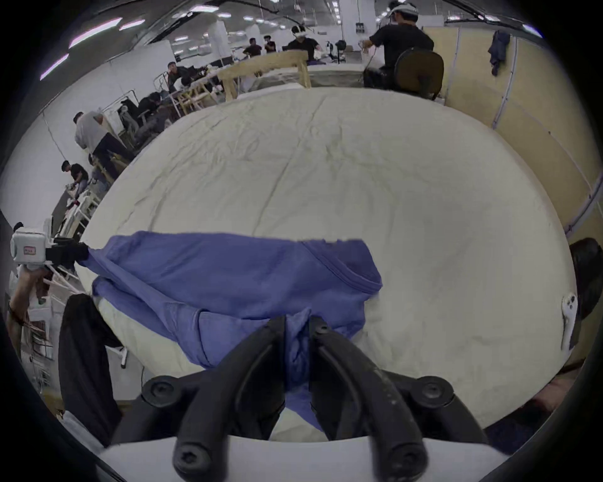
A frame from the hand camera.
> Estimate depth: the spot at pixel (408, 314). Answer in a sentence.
From where the picture was taken, the spot at pixel (408, 314) is about 15.6 cm away.
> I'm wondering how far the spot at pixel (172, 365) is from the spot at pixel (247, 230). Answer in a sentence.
The actual distance between the spot at pixel (247, 230) and the spot at pixel (172, 365) is close to 21.9 cm.
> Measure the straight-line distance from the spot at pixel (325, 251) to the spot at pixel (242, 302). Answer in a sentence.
The spot at pixel (242, 302) lies at a distance from the spot at pixel (325, 251) of about 9.4 cm.
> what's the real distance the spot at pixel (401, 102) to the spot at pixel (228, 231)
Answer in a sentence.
Measured in 3D, the distance from the spot at pixel (401, 102) to the spot at pixel (228, 231) is 77.3 cm.
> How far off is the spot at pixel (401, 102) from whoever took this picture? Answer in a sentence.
The z-distance from the camera to the spot at pixel (401, 102) is 48.9 cm.
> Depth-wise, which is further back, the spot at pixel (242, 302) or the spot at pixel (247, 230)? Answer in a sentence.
Comparing the spot at pixel (242, 302) with the spot at pixel (247, 230), the object at greater depth is the spot at pixel (247, 230).
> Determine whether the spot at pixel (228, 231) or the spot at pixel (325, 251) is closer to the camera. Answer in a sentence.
In the depth comparison of the spot at pixel (228, 231) and the spot at pixel (325, 251), the closer one is the spot at pixel (325, 251).
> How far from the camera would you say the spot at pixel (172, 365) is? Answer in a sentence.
The camera sees the spot at pixel (172, 365) at a depth of 15.3 cm.
